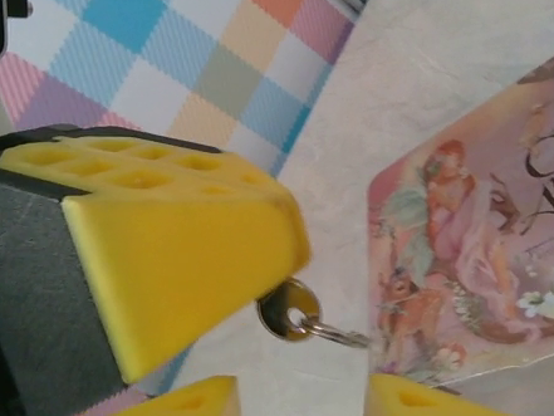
* **point column 298, row 45 depth value:** 817 mm
* **depth of point column 378, row 245:** 341 mm
* **foreground pick, the key vs point column 483, row 352:** the key
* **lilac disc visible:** no
* **pixel of the pink tin:** column 550, row 238
